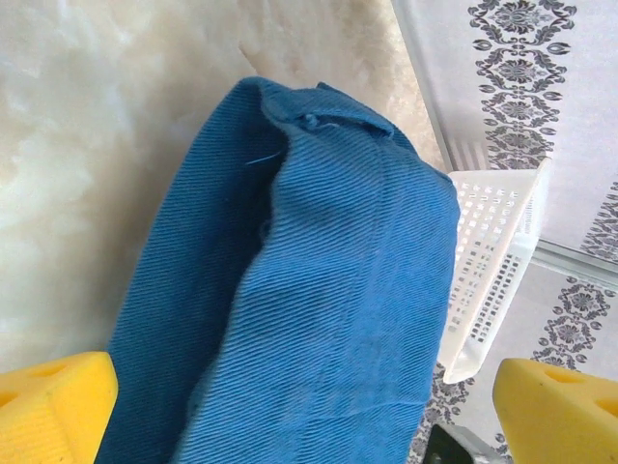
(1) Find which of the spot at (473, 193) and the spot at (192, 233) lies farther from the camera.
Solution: The spot at (473, 193)
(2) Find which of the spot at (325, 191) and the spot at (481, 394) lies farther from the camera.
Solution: The spot at (481, 394)
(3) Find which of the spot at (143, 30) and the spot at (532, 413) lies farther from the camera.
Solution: The spot at (143, 30)
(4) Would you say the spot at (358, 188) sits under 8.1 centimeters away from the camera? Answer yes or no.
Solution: No
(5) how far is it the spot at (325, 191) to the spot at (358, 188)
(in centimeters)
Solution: 1.2 centimeters
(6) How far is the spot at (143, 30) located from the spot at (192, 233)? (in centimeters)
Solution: 8.4 centimeters
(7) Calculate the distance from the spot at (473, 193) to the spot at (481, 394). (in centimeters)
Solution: 42.7 centimeters
